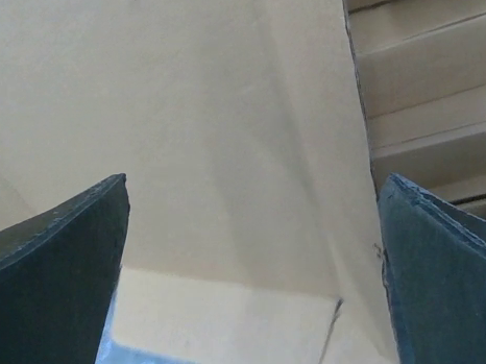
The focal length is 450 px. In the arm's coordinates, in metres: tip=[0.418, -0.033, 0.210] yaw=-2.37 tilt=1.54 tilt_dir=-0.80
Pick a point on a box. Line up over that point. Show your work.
Box: pixel (430, 39)
Spot straight below the gripper: (328, 325)
Offset right in the picture ≈ 0.077 m
Offset up in the picture ≈ 0.085 m
Picture right, in the arm's axes = (cos(yaw), sin(yaw)) = (cos(-2.37), sin(-2.37)) = (-0.717, -0.697)
Picture up, in the arm's axes = (-sin(yaw), cos(yaw)) = (0.697, -0.717)
Move = offset right * picture right + offset up * picture up = 0.077 * (-0.717, -0.697) + 0.085 * (0.697, -0.717) = (0.004, -0.115) m
Goal = tip + move = (0.418, -0.033) + (0.004, -0.115) = (0.422, -0.148) m
Length of the move = sqrt(0.004^2 + (-0.115)^2) = 0.115 m
Lined up before moving (within 0.02 m)? 0.115 >= 0.02, so no
